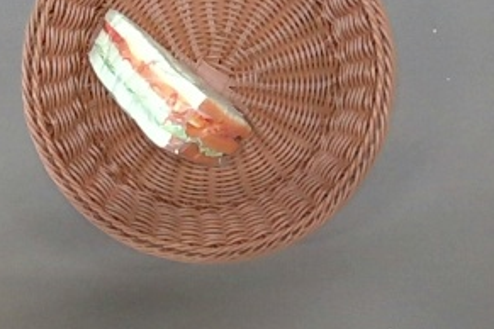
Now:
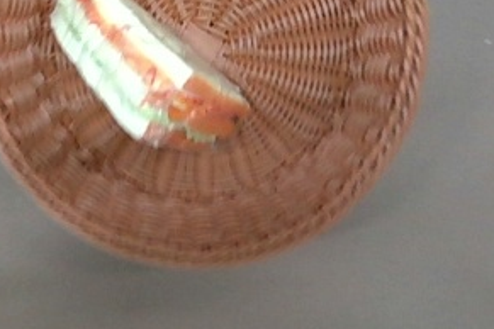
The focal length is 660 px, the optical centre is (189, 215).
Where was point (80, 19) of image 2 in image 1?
[115, 56]
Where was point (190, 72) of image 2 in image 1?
[204, 97]
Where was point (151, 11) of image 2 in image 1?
[171, 50]
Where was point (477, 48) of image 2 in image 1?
[439, 84]
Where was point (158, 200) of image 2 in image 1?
[174, 207]
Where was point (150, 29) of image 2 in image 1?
[171, 64]
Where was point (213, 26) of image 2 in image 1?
[221, 63]
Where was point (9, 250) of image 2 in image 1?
[45, 250]
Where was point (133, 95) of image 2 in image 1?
[158, 114]
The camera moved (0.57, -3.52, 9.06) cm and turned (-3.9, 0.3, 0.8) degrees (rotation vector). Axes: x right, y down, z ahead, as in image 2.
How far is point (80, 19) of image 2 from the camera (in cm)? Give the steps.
Match in image 1: (115, 56)
Lens distortion: small
With the camera's turn undone = (115, 56) rotated by (3.9, -0.3, -0.8) degrees = (107, 9)
Shift in x = 107 - 80 = 27 px
Pixels from centre = 107 - 189 = -82 px
Depth = (focal length * move right - pixels from centre * move ahead) / shift = (660 * 0.57 - (-82) * 9.06) / 27 = (376.2 - (-742.92)) / 27 = 1119.12 / 27 = 41.4 cm
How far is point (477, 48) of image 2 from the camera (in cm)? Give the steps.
Match in image 1: (439, 84)
Lens distortion: small
With the camera's turn undone = (439, 84) rotated by (3.9, -0.3, -0.8) degrees = (437, 33)
Shift in x = 437 - 477 = -40 px
Pixels from centre = 437 - 189 = 248 px
Depth = (focal length * move right - pixels from centre * move ahead) / shift = (660 * 0.57 - 248 * 9.06) / (-40) = (376.2 - 2246.88) / (-40) = -1870.68 / (-40) = 46.8 cm
